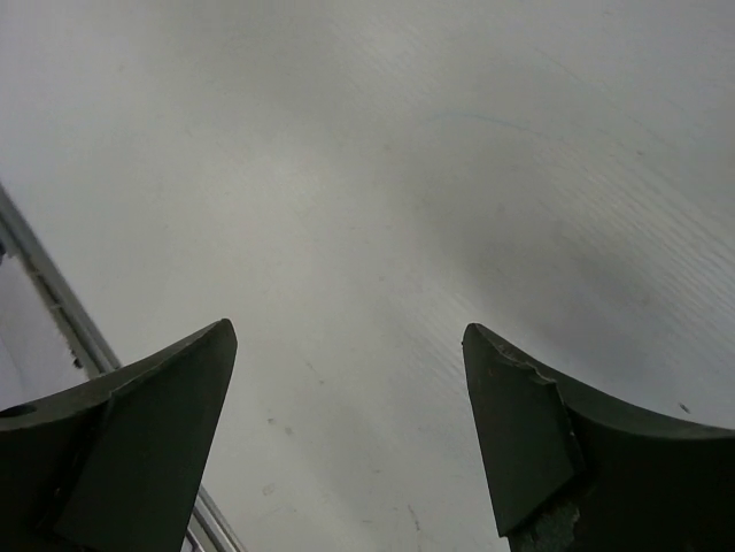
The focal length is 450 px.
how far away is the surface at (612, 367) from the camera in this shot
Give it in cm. around 22 centimeters
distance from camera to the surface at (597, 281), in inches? around 9 inches
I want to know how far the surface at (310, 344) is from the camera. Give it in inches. around 12 inches
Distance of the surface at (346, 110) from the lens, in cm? around 28 centimeters
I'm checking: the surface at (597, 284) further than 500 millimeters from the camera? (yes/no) no
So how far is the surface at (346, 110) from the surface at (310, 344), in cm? around 15 centimeters
